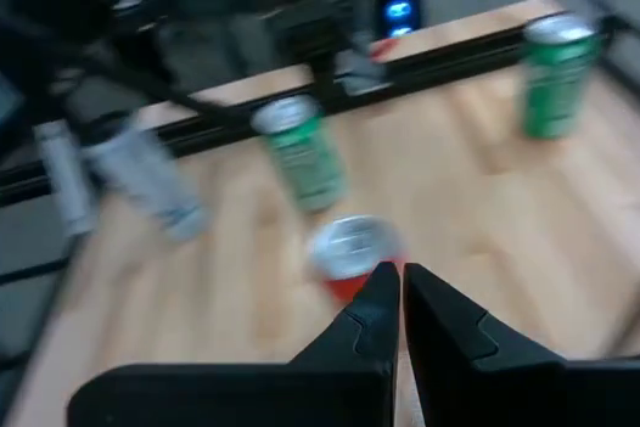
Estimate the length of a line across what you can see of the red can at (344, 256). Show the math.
Real size: about 6.1 cm
Edges: (317, 278), (386, 223)
Size in the image = sqrt((386 - 317)^2 + (278 - 223)^2) = 88 px
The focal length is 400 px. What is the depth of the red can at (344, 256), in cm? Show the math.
Depth = focal length * real size / size in the image = 400 * 6.1 / 88 = 27.7 cm
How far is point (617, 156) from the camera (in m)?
0.43
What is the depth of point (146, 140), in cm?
40.6
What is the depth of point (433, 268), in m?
0.39
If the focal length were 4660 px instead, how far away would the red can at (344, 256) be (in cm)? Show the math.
Depth = focal length * real size / size in the image = 4660 * 6.1 / 88 = 323.0 cm
